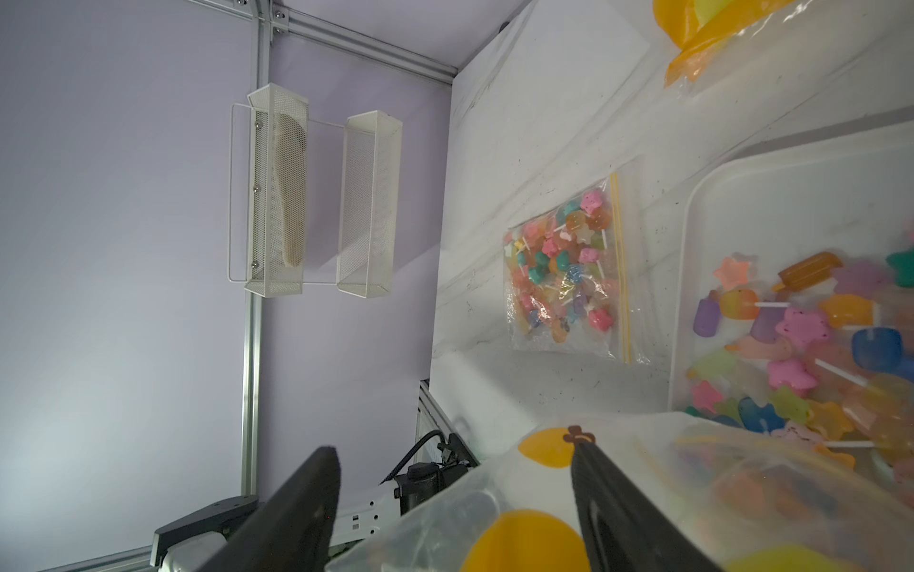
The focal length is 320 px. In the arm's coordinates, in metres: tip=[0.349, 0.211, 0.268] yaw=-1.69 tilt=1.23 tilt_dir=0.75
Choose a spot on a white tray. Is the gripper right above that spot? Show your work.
White tray: pixel (782, 205)
Where the gripper would land: (807, 406)
Error right in the picture ~ 0.004 m
Error up in the picture ~ 0.119 m
Picture right, in the arm's axes = (cos(yaw), sin(yaw)) = (cos(-1.69), sin(-1.69)) = (-0.119, -0.993)
Picture up, in the arm's axes = (-sin(yaw), cos(yaw)) = (0.993, -0.119)
Move = error right * picture right + error up * picture up = 0.004 * (-0.119, -0.993) + 0.119 * (0.993, -0.119) = (0.118, -0.018) m
New position = tip + move = (0.349, 0.211) + (0.118, -0.018) = (0.467, 0.193) m
Length of the move = sqrt(0.118**2 + (-0.018)**2) = 0.119 m
Lined up (within 0.02 m)? 0.119 >= 0.02, so no
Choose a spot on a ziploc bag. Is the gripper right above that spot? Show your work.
Ziploc bag: pixel (576, 289)
Where the gripper would land: (807, 406)
Error right in the picture ~ -0.175 m
Error up in the picture ~ 0.093 m
Picture right, in the arm's axes = (cos(yaw), sin(yaw)) = (cos(-1.69), sin(-1.69)) = (-0.119, -0.993)
Picture up, in the arm's axes = (-sin(yaw), cos(yaw)) = (0.993, -0.119)
Move = error right * picture right + error up * picture up = -0.175 * (-0.119, -0.993) + 0.093 * (0.993, -0.119) = (0.113, 0.163) m
New position = tip + move = (0.349, 0.211) + (0.113, 0.163) = (0.462, 0.374) m
Length of the move = sqrt(0.113**2 + 0.163**2) = 0.198 m
Lined up (within 0.02 m)? 0.198 >= 0.02, so no
